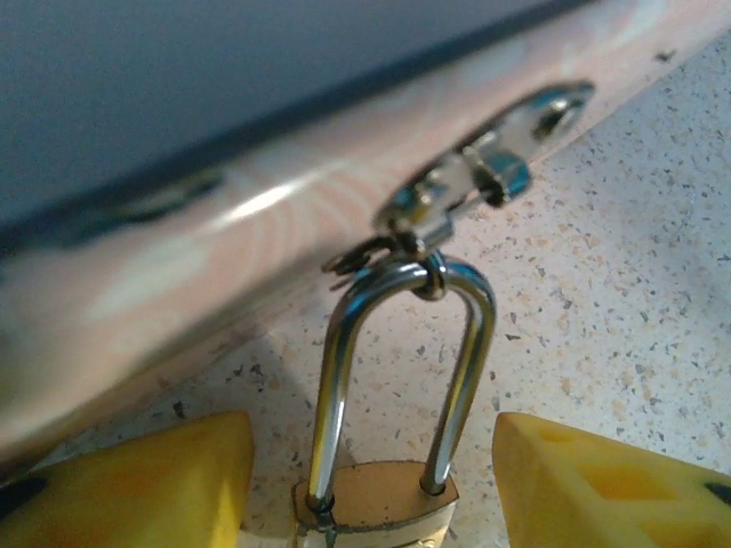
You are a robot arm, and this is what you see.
- the padlock at (377,502)/the point at (682,250) farther from lens: The point at (682,250)
- the point at (715,137) distance from lens: 15.9 centimeters
- shallower of the point at (500,393) and the point at (155,461): The point at (155,461)
- the point at (651,469)/the point at (696,395) closer to camera: The point at (651,469)
- depth reading for the point at (447,502): 8.1 centimeters
- direct distance the padlock at (377,502)–the point at (447,502): 1.3 centimeters
- direct distance the point at (682,250)–the point at (715,137): 5.2 centimeters
- true distance the point at (651,469) to the point at (696,395): 8.2 centimeters
